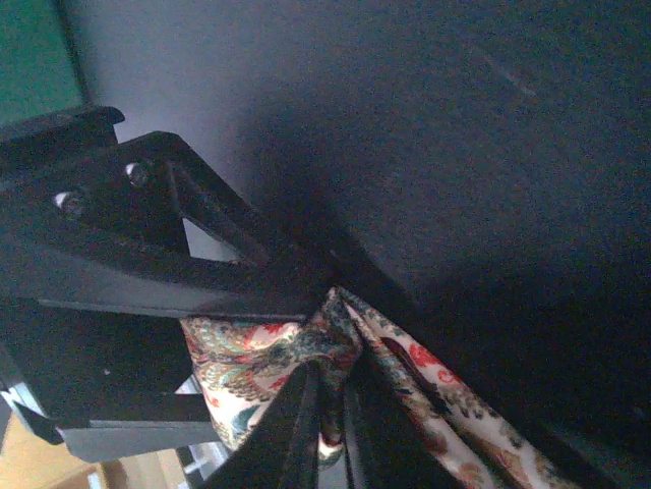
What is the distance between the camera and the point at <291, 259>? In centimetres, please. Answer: That's 9.7 cm.
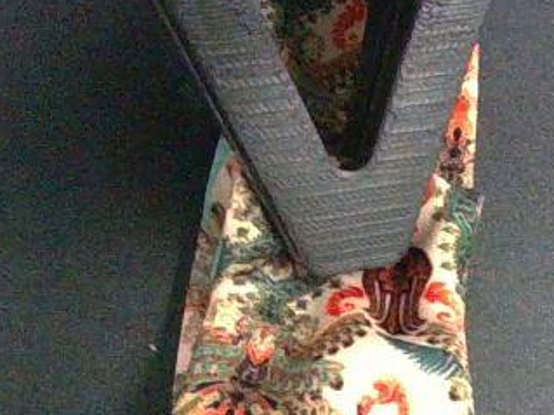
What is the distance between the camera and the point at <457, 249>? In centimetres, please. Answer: That's 9.9 cm.
